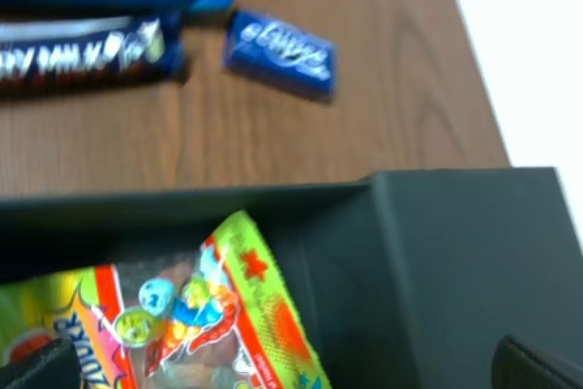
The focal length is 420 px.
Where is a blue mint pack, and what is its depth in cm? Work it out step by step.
Position in the image: (275, 54)
Edges: (227, 34), (334, 75)
Size in the image = √((334 − 227)² + (75 − 34)²) = 115 px
True size ≈ 7.9 cm
Depth = focal length × true size ÷ size in the image = 420 × 7.9 ÷ 115 = 28.9 cm
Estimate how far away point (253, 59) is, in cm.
27.2
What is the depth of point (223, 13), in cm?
29.6
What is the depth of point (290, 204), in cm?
22.3
